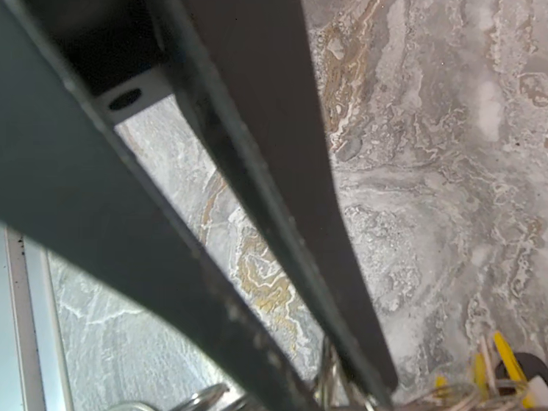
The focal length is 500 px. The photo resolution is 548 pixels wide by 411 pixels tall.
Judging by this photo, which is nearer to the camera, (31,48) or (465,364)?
(31,48)

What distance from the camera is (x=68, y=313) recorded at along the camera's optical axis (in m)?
0.270

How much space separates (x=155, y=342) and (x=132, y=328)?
0.015m

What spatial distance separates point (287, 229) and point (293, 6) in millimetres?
30

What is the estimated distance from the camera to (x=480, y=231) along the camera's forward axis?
0.203 meters

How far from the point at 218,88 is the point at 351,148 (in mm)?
183

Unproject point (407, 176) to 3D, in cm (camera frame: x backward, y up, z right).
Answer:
(-22.7, 1.3, 6.4)

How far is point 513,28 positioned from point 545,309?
0.141 meters

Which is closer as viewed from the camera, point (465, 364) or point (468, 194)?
point (465, 364)

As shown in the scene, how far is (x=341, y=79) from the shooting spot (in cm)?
26.7

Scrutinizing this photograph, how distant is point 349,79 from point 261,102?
0.673 ft

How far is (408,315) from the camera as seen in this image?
0.661ft

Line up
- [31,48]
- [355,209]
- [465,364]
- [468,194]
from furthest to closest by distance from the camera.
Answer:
[355,209] → [468,194] → [465,364] → [31,48]

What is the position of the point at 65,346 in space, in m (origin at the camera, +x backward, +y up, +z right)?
(-0.263, -0.060, -0.091)

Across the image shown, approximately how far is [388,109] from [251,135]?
0.190 m

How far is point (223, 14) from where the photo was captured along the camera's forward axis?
2.67 inches

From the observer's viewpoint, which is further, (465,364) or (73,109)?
(465,364)

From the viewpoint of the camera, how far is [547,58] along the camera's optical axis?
0.732 feet

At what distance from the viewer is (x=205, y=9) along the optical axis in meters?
0.067

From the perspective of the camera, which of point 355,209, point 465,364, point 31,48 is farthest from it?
point 355,209

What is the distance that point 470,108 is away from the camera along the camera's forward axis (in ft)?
0.750

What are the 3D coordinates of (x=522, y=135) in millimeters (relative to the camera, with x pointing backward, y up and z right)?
(-212, 30, 116)

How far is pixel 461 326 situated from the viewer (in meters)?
0.191
